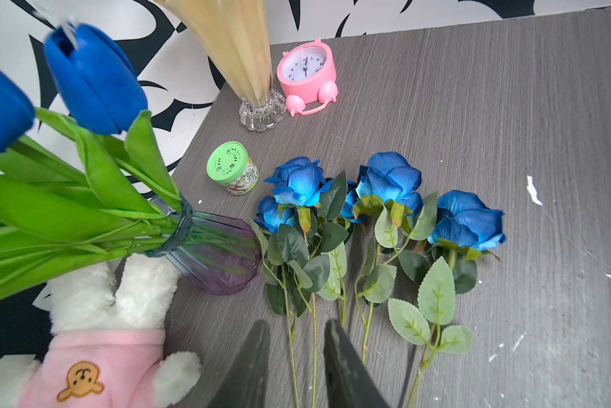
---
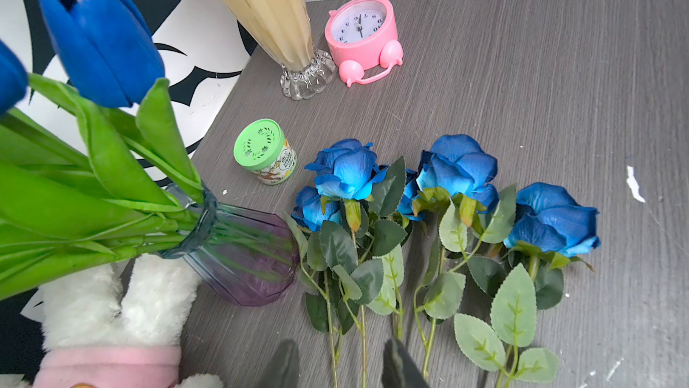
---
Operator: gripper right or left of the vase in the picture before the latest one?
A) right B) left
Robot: A)
